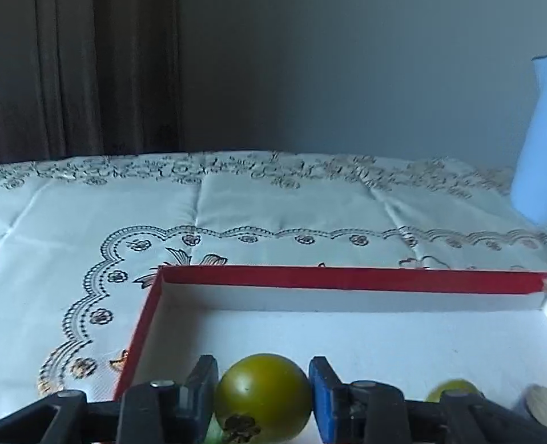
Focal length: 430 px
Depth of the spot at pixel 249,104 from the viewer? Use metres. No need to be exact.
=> 1.23 m
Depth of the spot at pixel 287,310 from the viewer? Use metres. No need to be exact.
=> 0.29 m
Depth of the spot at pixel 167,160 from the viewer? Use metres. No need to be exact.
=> 0.58 m
